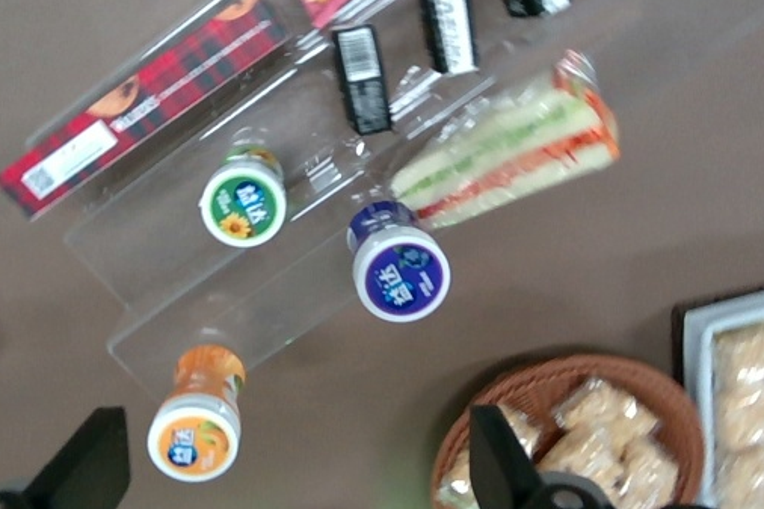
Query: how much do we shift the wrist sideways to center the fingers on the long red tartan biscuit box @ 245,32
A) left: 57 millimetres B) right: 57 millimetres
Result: A) left: 57 millimetres
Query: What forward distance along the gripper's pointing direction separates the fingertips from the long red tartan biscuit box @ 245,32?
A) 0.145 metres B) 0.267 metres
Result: B) 0.267 metres
